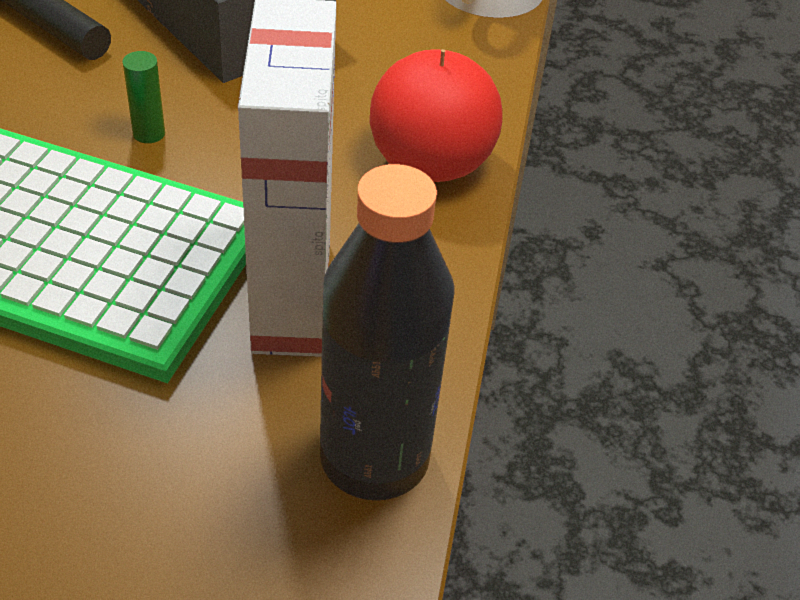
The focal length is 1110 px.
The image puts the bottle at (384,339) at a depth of 447mm.
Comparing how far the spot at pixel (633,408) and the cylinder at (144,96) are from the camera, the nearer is the cylinder at (144,96).
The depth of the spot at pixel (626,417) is 1613mm.
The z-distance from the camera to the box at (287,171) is 497mm.
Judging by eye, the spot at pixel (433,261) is 443mm from the camera.
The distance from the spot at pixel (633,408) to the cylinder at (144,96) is 1108mm.
